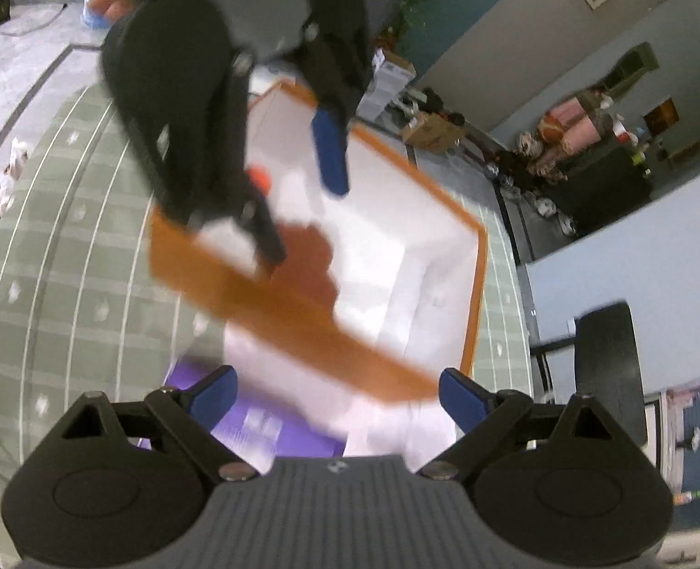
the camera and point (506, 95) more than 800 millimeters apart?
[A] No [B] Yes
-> B
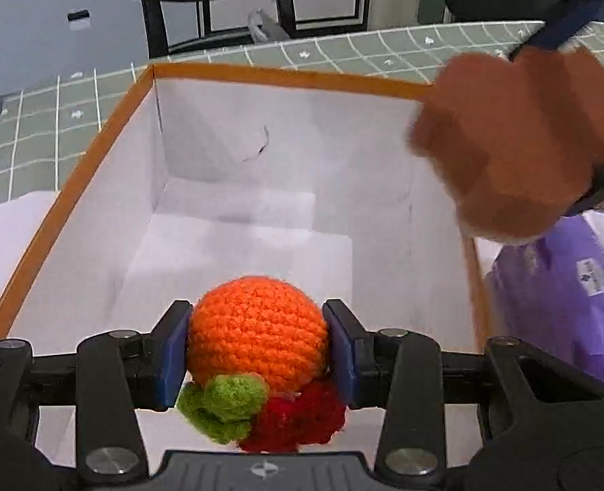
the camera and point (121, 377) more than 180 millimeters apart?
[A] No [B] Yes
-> A
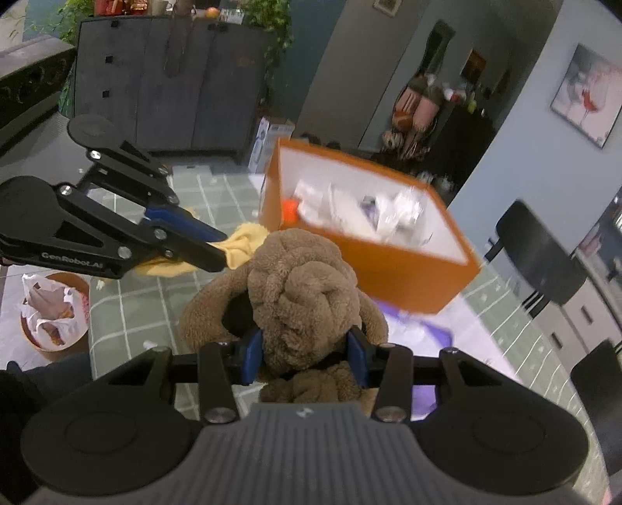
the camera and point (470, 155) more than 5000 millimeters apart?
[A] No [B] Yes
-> A
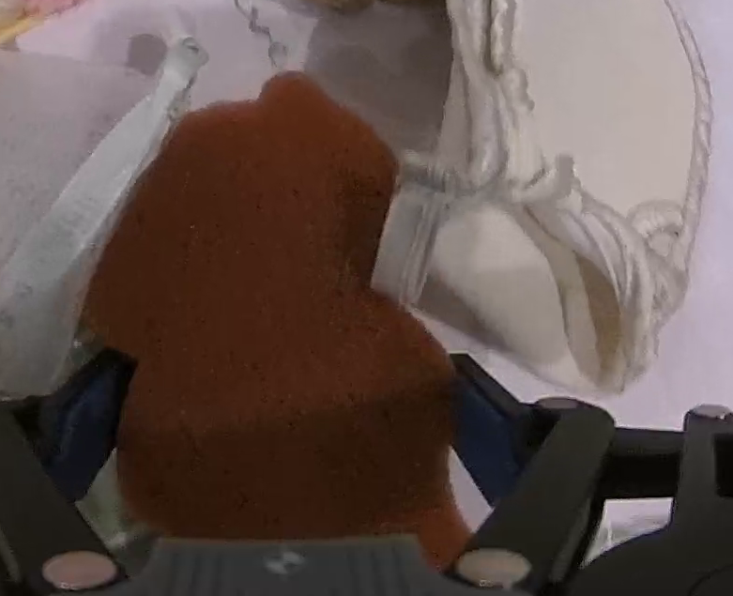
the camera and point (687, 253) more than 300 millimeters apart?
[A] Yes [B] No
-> B
